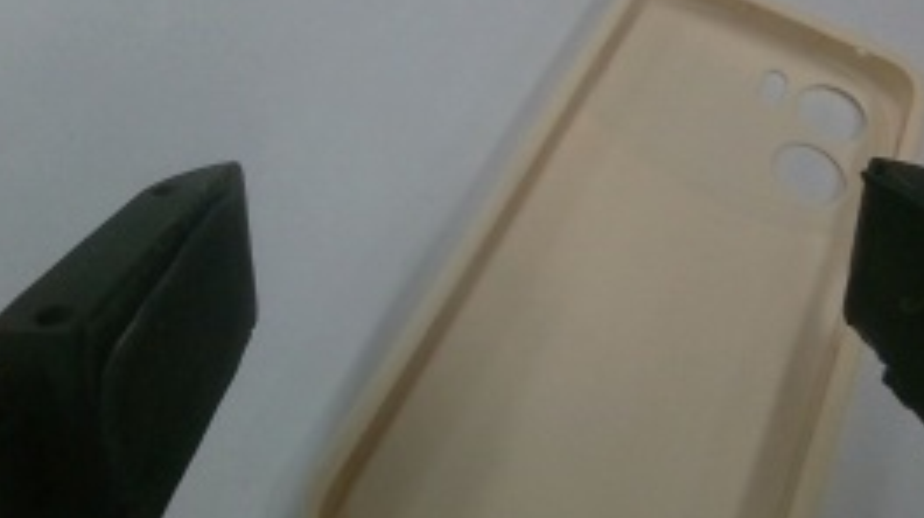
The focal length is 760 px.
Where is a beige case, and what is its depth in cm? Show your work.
Location: (593, 432)
Edges: (452, 256), (849, 372)
Apparent span = √((849 − 452)² + (372 − 256)²) = 414 px
Real span ≈ 8.7 cm
Depth = focal length × real span / apparent span = 760 × 8.7 / 414 = 16.0 cm
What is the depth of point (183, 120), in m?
0.18
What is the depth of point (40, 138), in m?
0.17
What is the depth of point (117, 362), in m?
0.07
